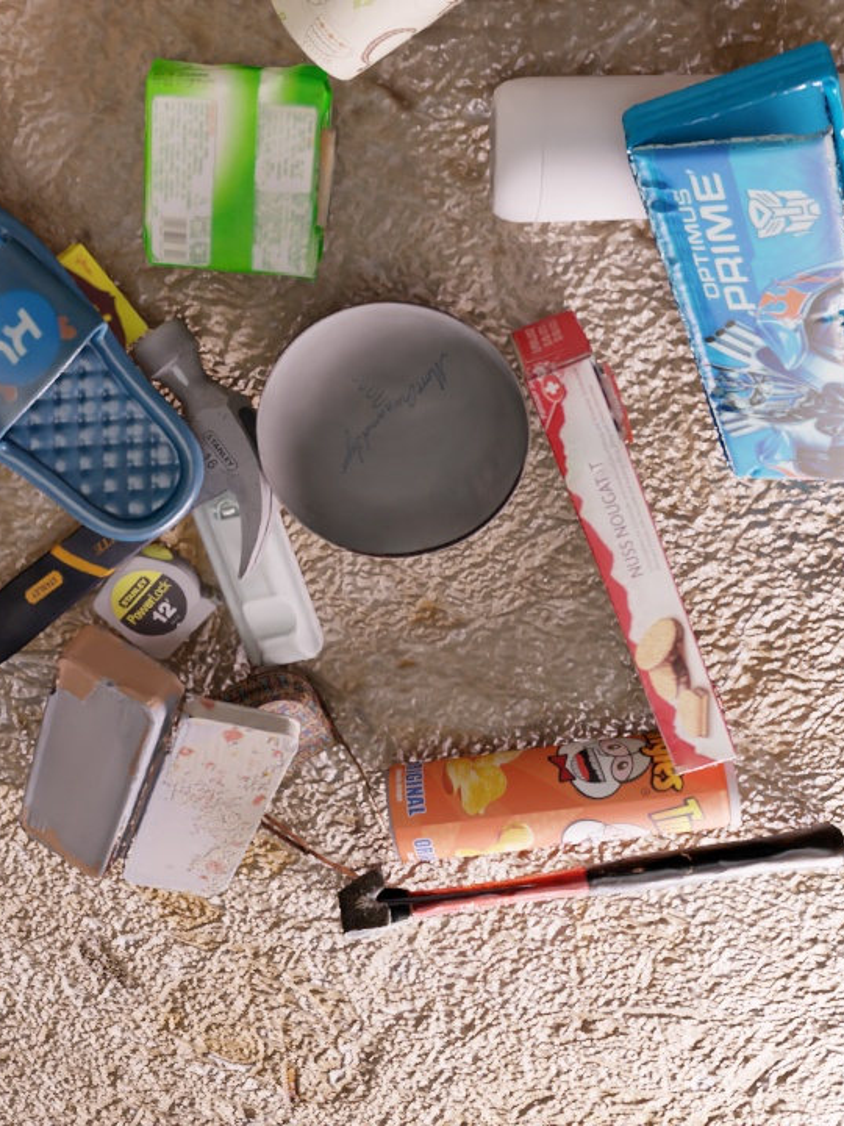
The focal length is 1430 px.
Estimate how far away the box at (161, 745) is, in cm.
90.1
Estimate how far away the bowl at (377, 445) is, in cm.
79.0
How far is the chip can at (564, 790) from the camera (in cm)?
90.5
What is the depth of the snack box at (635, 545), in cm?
80.7
